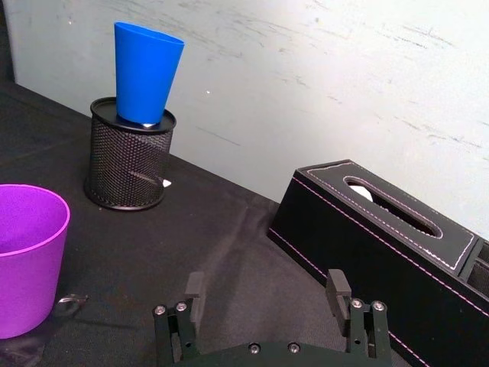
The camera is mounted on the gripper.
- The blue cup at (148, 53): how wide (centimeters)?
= 5.1
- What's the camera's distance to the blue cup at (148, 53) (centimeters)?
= 25.9
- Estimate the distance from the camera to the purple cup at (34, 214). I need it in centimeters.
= 20.0
